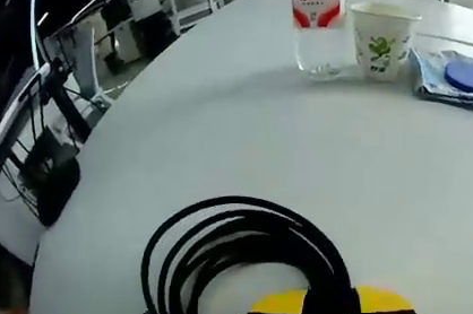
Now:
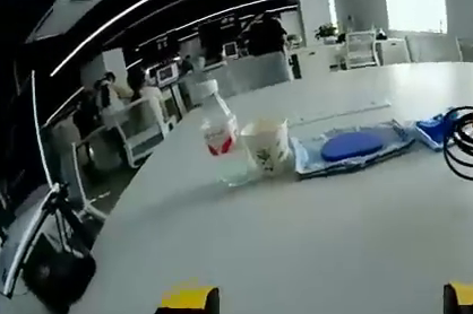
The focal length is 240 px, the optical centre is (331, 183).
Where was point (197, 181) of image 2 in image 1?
[249, 66]
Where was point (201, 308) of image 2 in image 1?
on the gripper
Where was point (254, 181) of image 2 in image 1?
[350, 80]
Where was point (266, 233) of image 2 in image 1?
[385, 171]
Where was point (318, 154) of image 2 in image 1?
[441, 74]
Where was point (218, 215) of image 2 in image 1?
[290, 120]
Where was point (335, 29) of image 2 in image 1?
out of view
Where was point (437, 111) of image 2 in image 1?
out of view
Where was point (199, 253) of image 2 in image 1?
[252, 184]
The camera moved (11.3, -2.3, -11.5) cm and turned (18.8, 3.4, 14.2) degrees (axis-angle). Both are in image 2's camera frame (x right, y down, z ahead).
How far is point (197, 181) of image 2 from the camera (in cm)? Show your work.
In image 1: (249, 66)
Lens distortion: too large to triangulate
Depth ≈ 41.6 cm
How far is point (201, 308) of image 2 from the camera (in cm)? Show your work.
In image 1: it moves with the camera, so can't triangulate
Depth ≈ 7.7 cm
